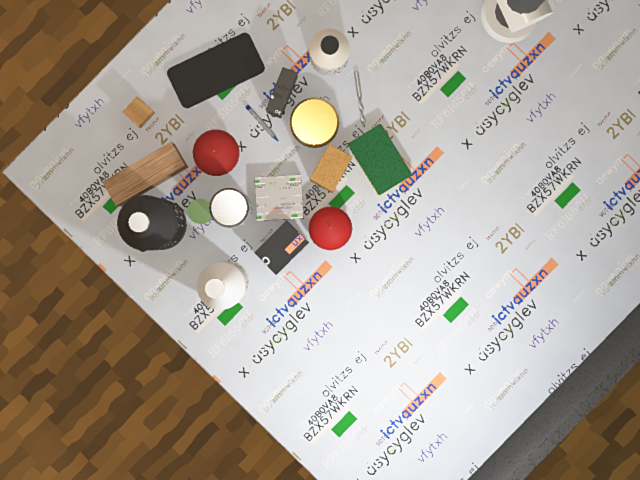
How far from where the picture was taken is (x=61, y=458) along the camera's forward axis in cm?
337.0

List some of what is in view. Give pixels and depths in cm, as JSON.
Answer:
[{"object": "sponge", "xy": [379, 159], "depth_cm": 243.2}, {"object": "block", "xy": [145, 174], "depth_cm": 238.8}]

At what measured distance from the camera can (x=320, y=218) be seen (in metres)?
2.392

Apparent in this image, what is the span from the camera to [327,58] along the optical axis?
2.324 m

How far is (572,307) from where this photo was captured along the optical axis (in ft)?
8.056

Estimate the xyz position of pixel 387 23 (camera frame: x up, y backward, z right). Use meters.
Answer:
(0.377, -2.456, 0.117)

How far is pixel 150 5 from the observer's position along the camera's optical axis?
3371 millimetres

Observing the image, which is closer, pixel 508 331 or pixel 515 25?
pixel 515 25

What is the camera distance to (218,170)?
7.858 feet

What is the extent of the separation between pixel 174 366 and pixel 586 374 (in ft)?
4.237

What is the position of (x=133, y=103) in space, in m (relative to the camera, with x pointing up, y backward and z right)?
(0.234, -2.418, -0.319)

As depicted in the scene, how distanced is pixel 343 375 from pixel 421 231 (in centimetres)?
28.5

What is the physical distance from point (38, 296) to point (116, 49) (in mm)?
618

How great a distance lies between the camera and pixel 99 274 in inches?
132.69

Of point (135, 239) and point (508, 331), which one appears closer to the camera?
point (135, 239)

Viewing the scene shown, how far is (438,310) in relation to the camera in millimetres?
2456

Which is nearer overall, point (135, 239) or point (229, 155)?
point (135, 239)

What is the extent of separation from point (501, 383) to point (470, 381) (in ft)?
0.177
